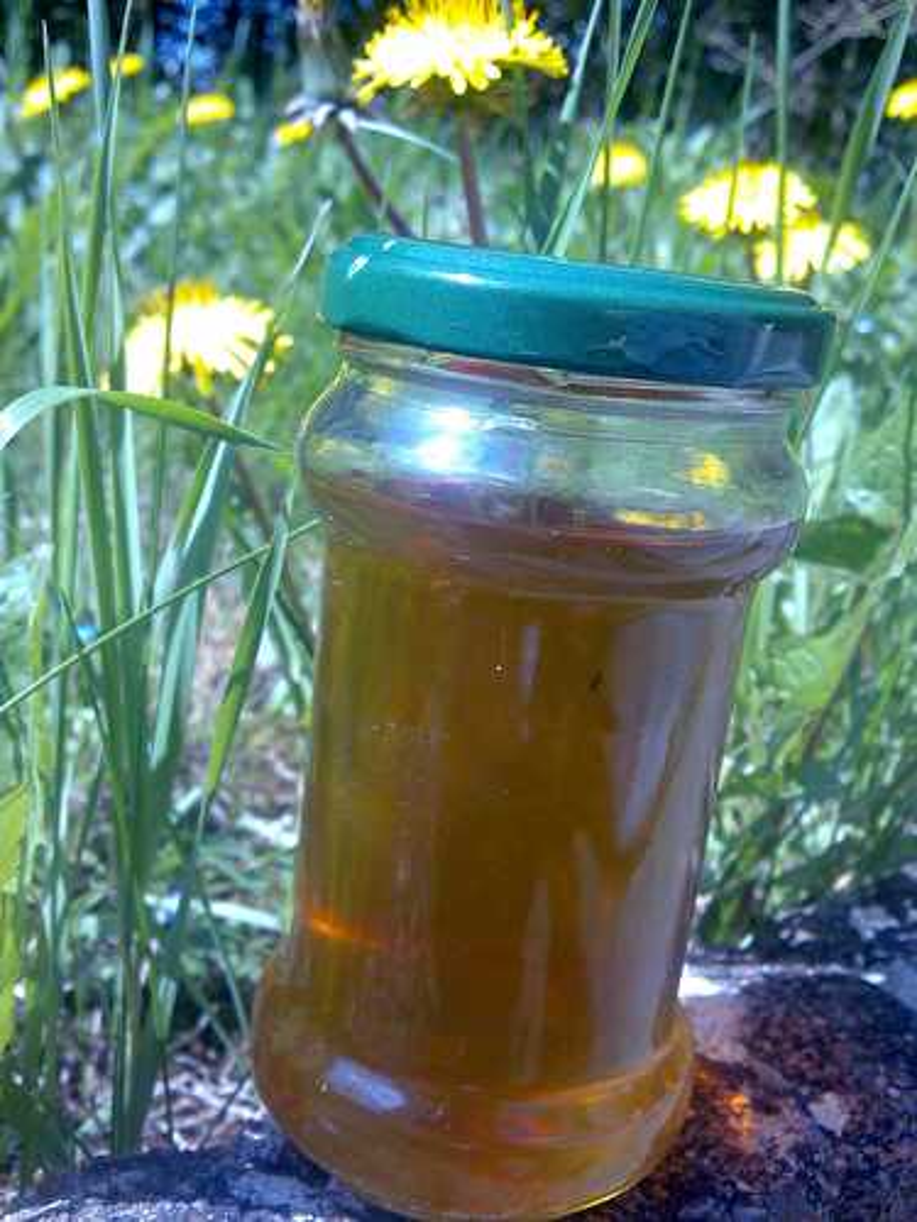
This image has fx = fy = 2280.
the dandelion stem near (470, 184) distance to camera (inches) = 17.0
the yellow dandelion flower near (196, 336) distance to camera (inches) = 18.6
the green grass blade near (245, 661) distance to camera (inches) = 14.6
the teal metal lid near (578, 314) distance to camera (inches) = 12.6
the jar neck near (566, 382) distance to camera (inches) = 13.3
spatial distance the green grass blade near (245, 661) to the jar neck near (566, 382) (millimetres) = 74
